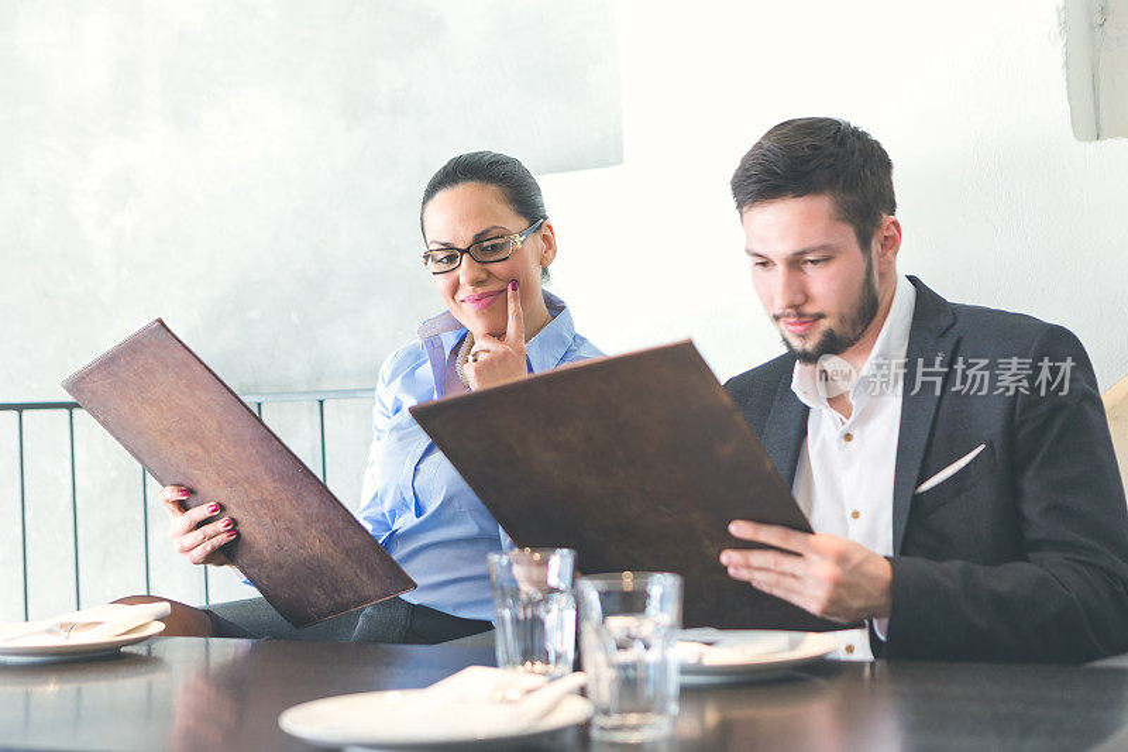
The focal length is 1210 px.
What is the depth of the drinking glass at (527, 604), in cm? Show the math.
Endpoints: (534, 549), (534, 673)
Real size ≈ 10.1 cm
Size in pixels = 673 - 549 = 124 px
Distance from the camera = focal length · real size / size in pixels = 1210 · 10.1 / 124 = 98.6 cm
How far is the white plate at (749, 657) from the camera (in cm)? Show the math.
Endpoints: (677, 649), (839, 649)
Real size ≈ 14.2 cm
Size in pixels = 839 - 677 = 162 px
Distance from the camera = focal length · real size / size in pixels = 1210 · 14.2 / 162 = 106.1 cm
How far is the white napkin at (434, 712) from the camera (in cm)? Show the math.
Endpoints: (277, 722), (582, 695)
Real size ≈ 22.0 cm
Size in pixels = √((582 - 277)² + (722 - 695)²) = 306 px
Distance from the camera = focal length · real size / size in pixels = 1210 · 22.0 / 306 = 87.0 cm
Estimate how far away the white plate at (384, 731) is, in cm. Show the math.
Endpoints: (279, 719), (587, 719)
Real size ≈ 21.7 cm
Size in pixels = 587 - 279 = 308 px
Distance from the camera = focal length · real size / size in pixels = 1210 · 21.7 / 308 = 85.2 cm
